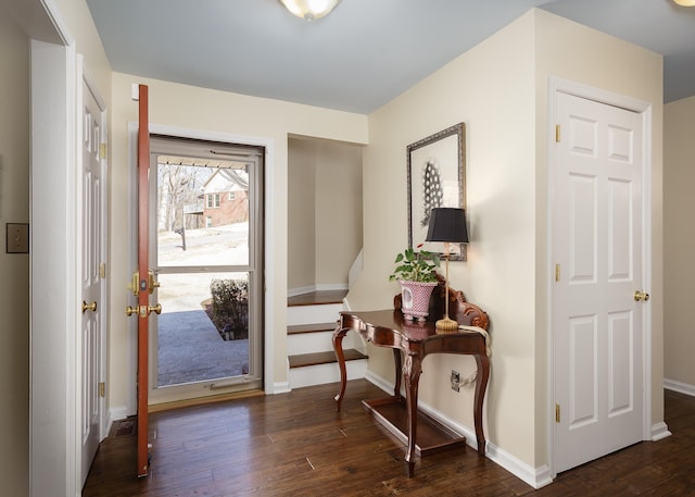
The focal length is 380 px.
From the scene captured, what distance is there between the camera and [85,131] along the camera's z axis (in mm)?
1988

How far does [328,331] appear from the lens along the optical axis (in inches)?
145

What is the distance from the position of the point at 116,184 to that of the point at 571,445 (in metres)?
3.39

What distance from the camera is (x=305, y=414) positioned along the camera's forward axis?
283cm

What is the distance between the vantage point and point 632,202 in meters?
2.40

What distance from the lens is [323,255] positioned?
16.7 ft

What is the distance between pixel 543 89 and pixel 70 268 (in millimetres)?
2469

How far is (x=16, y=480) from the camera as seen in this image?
163 centimetres

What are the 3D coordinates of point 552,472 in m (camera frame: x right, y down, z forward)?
(1.09, 1.20, 2.04)

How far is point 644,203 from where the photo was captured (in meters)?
2.44

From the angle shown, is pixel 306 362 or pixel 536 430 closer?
pixel 536 430

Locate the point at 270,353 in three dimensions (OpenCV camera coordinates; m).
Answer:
(-0.65, 0.90, 3.26)

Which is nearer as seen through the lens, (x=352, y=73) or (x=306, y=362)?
(x=352, y=73)

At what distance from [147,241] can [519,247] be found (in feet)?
6.55

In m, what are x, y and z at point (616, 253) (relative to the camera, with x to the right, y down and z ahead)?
(1.64, 0.03, 2.33)

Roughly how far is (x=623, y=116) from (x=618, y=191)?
47 cm

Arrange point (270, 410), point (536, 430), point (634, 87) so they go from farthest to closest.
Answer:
1. point (270, 410)
2. point (634, 87)
3. point (536, 430)

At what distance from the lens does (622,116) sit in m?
2.35

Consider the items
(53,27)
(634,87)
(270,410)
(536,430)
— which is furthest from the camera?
(270,410)

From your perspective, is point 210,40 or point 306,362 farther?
point 306,362

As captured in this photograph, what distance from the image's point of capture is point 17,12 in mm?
1393

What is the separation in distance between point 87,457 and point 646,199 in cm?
363

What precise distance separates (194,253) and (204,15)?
176cm
